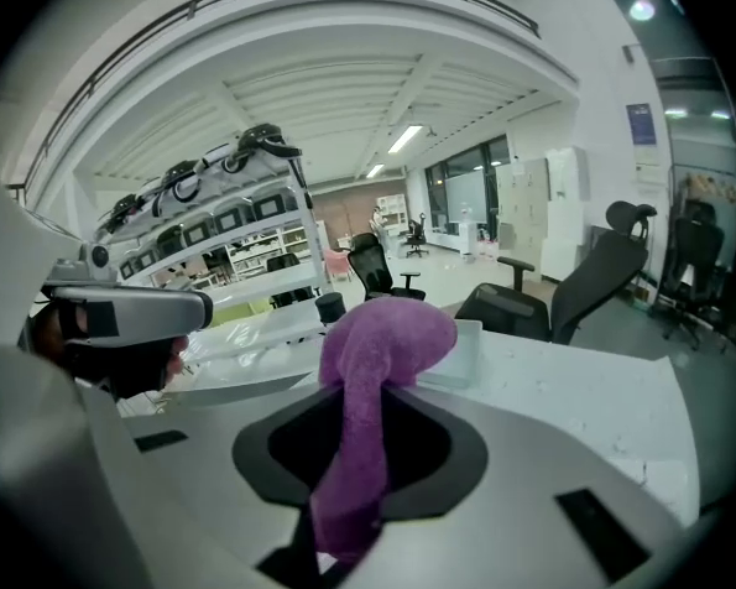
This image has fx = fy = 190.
From the cloth at [381, 345] to point [264, 192] it is 1.40 m.
Of point [220, 376] and the cloth at [381, 345], the one with the larger depth is point [220, 376].
Checking point [398, 229] against point [210, 396], the one with less depth is point [210, 396].
Of point [365, 378] and point [264, 192], the one sitting further away is point [264, 192].
From the lens, point [419, 167] is about 4.68 m away.
Straight-line distance, point [220, 376] to point [365, 378]: 2.35 m.
